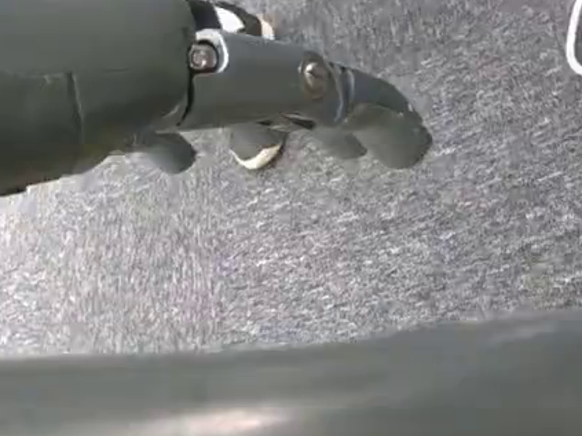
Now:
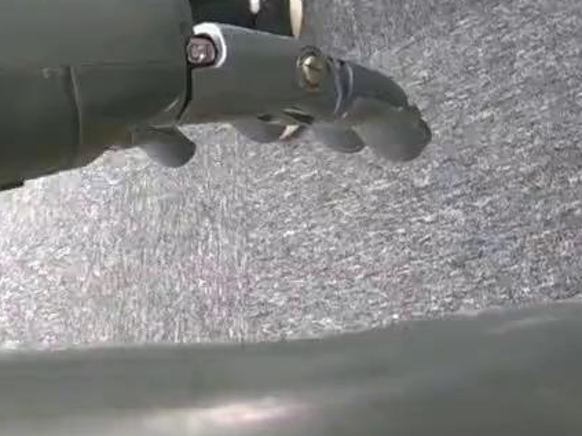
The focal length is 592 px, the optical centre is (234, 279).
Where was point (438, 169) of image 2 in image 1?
[403, 203]
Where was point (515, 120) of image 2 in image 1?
[476, 157]
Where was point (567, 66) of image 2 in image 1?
[523, 107]
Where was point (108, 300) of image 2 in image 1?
[83, 327]
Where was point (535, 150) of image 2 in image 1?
[495, 187]
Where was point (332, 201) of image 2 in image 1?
[303, 232]
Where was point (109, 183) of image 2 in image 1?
[85, 210]
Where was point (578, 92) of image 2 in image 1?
[534, 133]
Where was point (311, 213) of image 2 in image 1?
[283, 244]
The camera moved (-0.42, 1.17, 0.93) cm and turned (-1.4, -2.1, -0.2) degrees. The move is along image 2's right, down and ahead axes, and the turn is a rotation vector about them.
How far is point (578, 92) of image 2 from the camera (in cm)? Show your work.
Same point in image 1: (534, 133)
Lens distortion: small
Without the rotation = (534, 133) rotated by (1.4, 2.1, 0.2) degrees = (564, 116)
Shift in y = 116 - 92 = 24 px
Pixels from centre = 116 - 279 = -163 px
Depth = (focal length · move down - pixels from centre · move ahead) / shift = (592 · 1.17 - (-163) · 0.93) / 24 = (692.64 - (-151.59)) / 24 = 844.23 / 24 = 35.2 cm
